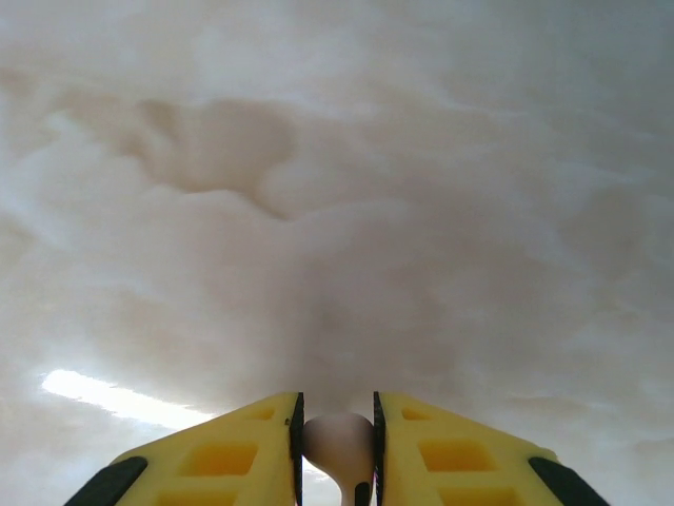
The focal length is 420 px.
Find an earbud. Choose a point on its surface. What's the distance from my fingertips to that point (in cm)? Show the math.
Where the fingertips would meet: at (340, 414), depth: about 9.3 cm
Earbud: at (338, 440), depth: about 8.6 cm
Forward = object depth - fingertip depth = 8.6 - 9.3 = -0.7 cm
Right of the fingertips: about 0.0 cm
Down from the fingertips: about 0.3 cm
Straight-line distance = sqrt(forward^2 + right^2 + down^2) = sqrt((-0.7)^2 + 0.0^2 + 0.3^2) = 0.8 cm
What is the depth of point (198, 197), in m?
0.11
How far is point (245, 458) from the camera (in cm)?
7.0
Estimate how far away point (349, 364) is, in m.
0.11
